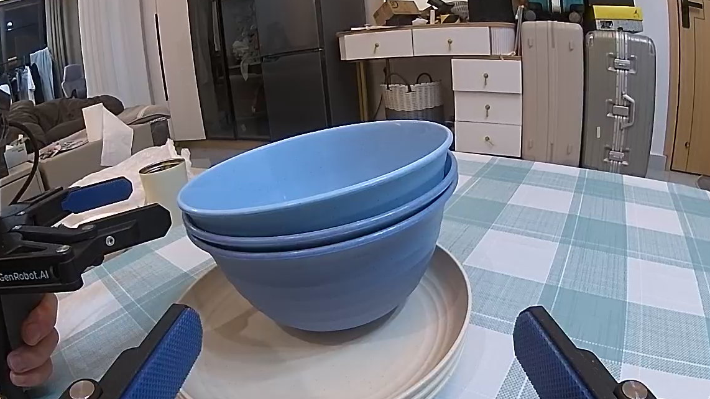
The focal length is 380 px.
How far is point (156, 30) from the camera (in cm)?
304.9
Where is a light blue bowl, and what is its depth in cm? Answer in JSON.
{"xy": [338, 175], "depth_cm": 33.7}
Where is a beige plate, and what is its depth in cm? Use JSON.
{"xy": [262, 377], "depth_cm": 22.8}
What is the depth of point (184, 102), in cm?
333.6
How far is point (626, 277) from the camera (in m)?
0.301
